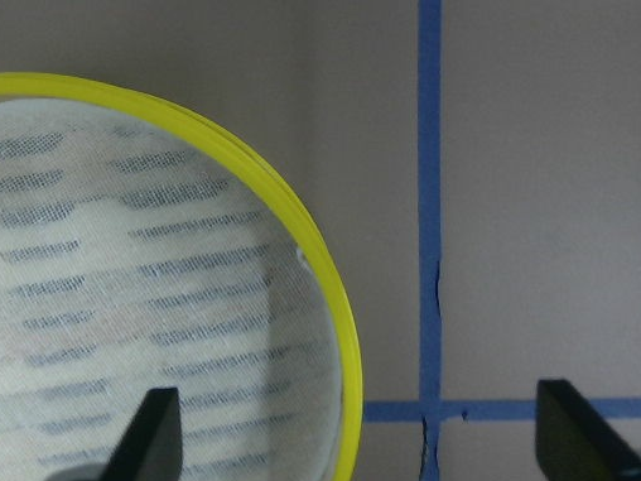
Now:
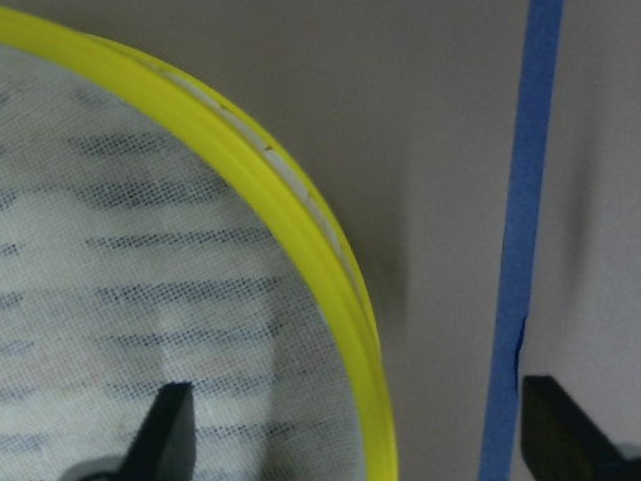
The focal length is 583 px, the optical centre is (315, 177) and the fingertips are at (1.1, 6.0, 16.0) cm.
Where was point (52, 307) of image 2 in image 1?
[107, 283]
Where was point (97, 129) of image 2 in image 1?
[131, 153]
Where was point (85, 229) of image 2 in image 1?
[127, 224]
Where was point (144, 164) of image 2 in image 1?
[166, 174]
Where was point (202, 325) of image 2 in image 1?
[216, 283]
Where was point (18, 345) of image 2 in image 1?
[83, 314]
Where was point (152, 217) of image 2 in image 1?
[174, 211]
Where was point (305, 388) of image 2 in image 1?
[293, 319]
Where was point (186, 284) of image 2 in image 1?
[202, 256]
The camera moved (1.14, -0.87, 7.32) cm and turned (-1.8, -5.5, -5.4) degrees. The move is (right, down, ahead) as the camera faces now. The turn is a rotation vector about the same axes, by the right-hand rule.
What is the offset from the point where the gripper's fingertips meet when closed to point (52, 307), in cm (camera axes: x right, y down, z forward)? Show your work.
Same point in image 1: (107, 283)
Lens distortion: small
With the camera's turn undone = (107, 283) rotated by (1.8, 5.5, 5.4) degrees = (161, 245)
Shift in x = 161 − 52 = 109 px
Pixels from centre = 161 − 315 = -154 px
Depth = (focal length × move right − pixels from centre × move ahead) ÷ shift = (583 × 1.14 − (-154) × 7.32) ÷ 109 = (664.62 − (-1127.28)) ÷ 109 = 1791.9 ÷ 109 = 16.4 cm
Right of the camera = (x − centre x) × depth ÷ focal length = (52 − 315) × 16.4 ÷ 583 = -7.4 cm
Down from the camera = (y − centre y) × depth ÷ focal length = (307 − 177) × 16.4 ÷ 583 = 3.7 cm
Offset = (right, down, depth) − fingertips = (-7.4, 3.7, 16.4) − (1.1, 6.0, 16.0) = (-8.5, -2.3, 0.4) cm
Between the fingers? no
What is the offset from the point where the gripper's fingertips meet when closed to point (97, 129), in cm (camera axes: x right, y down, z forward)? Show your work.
Same point in image 1: (131, 153)
Lens distortion: small
With the camera's turn undone = (131, 153) rotated by (1.8, 5.5, 5.4) degrees = (194, 121)
Shift in x = 194 − 97 = 97 px
Pixels from centre = 194 − 315 = -121 px
Depth = (focal length × move right − pixels from centre × move ahead) ÷ shift = (583 × 1.14 − (-121) × 7.32) ÷ 97 = (664.62 − (-885.72)) ÷ 97 = 1550.34 ÷ 97 = 16.0 cm
Right of the camera = (x − centre x) × depth ÷ focal length = (97 − 315) × 16.0 ÷ 583 = -6.0 cm
Down from the camera = (y − centre y) × depth ÷ focal length = (129 − 177) × 16.0 ÷ 583 = -1.3 cm
Offset = (right, down, depth) − fingertips = (-6.0, -1.3, 16.0) − (1.1, 6.0, 16.0) = (-7.1, -7.3, 0.0) cm
Between the fingers? no
